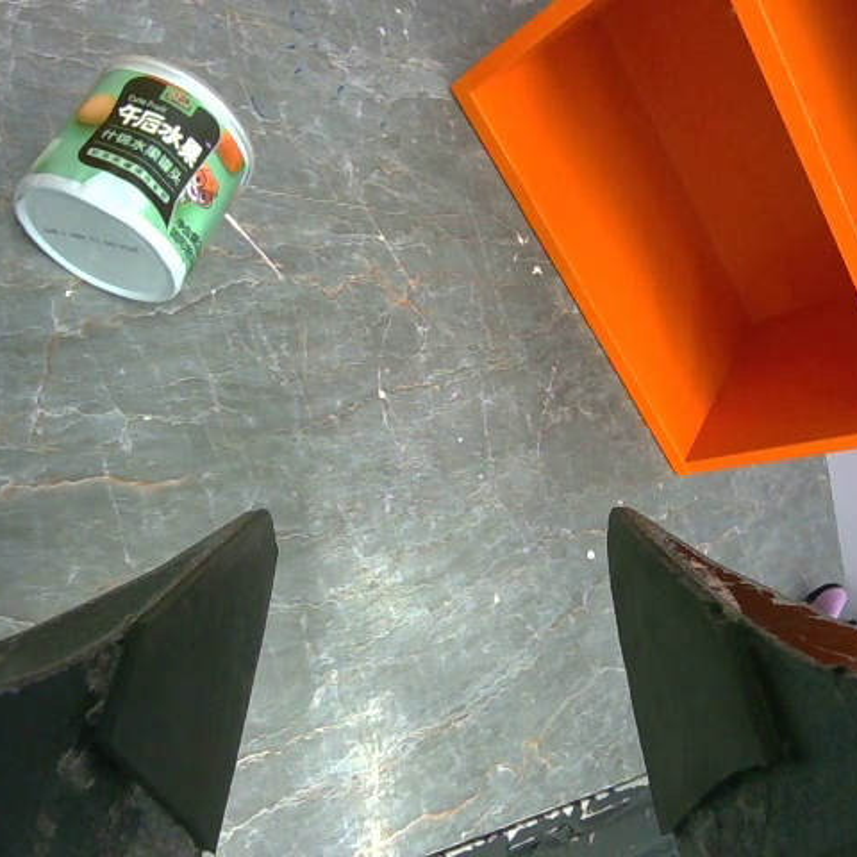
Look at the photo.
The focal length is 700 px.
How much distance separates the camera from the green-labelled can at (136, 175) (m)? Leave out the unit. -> 0.244
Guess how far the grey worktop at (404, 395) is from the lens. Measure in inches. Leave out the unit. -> 15.5
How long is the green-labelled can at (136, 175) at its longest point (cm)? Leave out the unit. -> 9.2
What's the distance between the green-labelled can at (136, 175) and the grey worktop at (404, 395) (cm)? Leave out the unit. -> 18.6
